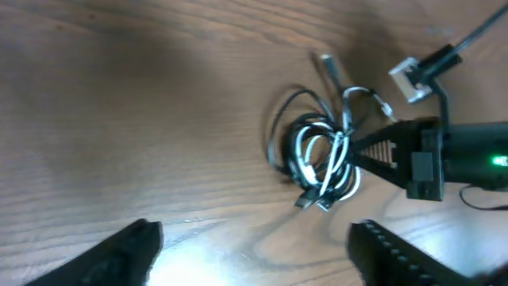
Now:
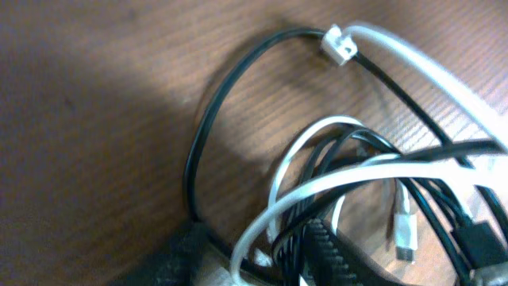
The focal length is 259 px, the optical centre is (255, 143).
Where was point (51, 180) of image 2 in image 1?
[267, 92]
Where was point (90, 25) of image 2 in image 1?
[289, 57]
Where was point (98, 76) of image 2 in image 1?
[286, 71]
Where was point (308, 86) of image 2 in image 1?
[342, 103]
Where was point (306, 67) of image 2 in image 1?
[343, 97]
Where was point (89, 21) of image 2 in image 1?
[289, 56]
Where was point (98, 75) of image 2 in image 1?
[286, 71]
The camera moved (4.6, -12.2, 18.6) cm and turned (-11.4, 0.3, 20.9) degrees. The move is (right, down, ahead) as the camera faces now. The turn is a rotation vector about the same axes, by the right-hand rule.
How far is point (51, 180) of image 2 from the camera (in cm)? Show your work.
Same point in image 1: (267, 92)
Lens distortion: small
Corrected for the turn = (267, 92) rotated by (11.4, -0.3, -20.9) degrees = (236, 36)
Parallax in x = 236 − 51 = 185 px
Pixels from centre = 236 − 255 = -19 px
Depth = (focal length × move right − pixels from centre × move ahead) ÷ parallax = (259 × 4.6 − (-19) × 18.6) ÷ 185 = (1191.4 − (-353.4)) ÷ 185 = 1544.8 ÷ 185 = 8.4 cm
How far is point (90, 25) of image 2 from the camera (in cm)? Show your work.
Same point in image 1: (289, 57)
Lens distortion: small
Corrected for the turn = (289, 57) rotated by (11.4, -0.3, -20.9) degrees = (245, -11)
Parallax in x = 245 − 90 = 155 px
Pixels from centre = 245 − 255 = -10 px
Depth = (focal length × move right − pixels from centre × move ahead) ÷ parallax = (259 × 4.6 − (-10) × 18.6) ÷ 155 = (1191.4 − (-186)) ÷ 155 = 1377.4 ÷ 155 = 8.9 cm
